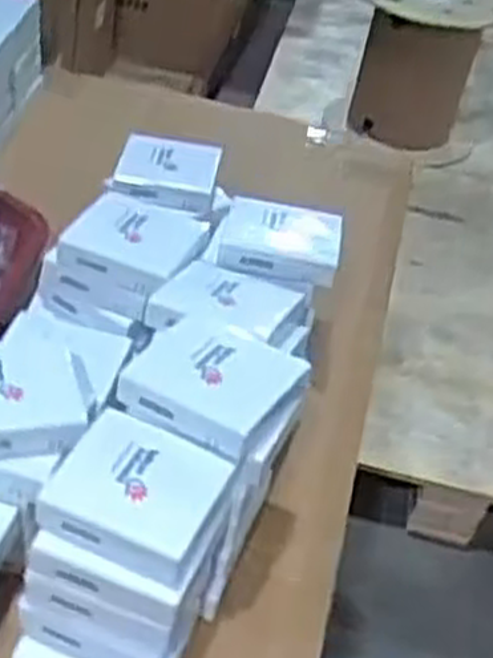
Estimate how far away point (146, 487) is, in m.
0.556
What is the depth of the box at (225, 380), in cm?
61.6
